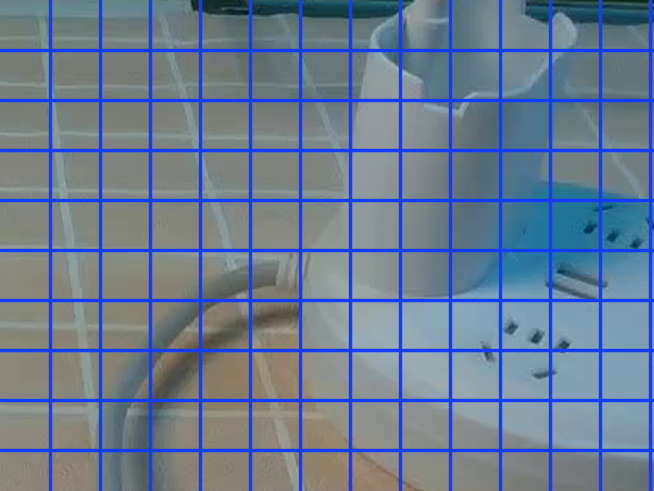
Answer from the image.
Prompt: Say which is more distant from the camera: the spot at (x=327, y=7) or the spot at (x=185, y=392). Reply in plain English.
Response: Of the spot at (x=327, y=7) and the spot at (x=185, y=392), the more distant from the viewpoint is the spot at (x=327, y=7).

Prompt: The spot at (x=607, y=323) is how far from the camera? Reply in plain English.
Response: The estimated depth of the spot at (x=607, y=323) from the camera is 39.6 centimetres.

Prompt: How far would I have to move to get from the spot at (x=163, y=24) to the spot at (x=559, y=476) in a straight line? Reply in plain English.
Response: distance from the spot at (x=163, y=24) to the spot at (x=559, y=476) is roughly 30.5 centimetres

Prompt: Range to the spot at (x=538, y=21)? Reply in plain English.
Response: Along the camera's viewing axis, the spot at (x=538, y=21) is 39.8 centimetres out.

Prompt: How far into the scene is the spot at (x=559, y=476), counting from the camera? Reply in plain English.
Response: The spot at (x=559, y=476) sits 36.2 centimetres from the camera.

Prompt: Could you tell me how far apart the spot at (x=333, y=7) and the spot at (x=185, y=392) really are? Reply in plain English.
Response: The direct distance between the spot at (x=333, y=7) and the spot at (x=185, y=392) works out to 27.9 centimetres.

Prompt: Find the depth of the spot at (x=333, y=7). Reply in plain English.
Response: In this image, the depth of the spot at (x=333, y=7) is roughly 64.0 centimetres.

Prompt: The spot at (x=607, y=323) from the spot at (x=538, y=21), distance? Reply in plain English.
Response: Measured point to point, the spot at (x=607, y=323) and the spot at (x=538, y=21) are 7.7 centimetres apart.

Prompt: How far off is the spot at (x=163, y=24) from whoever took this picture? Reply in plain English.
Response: Seen from the camera, the spot at (x=163, y=24) lies at a depth of 60.5 centimetres.

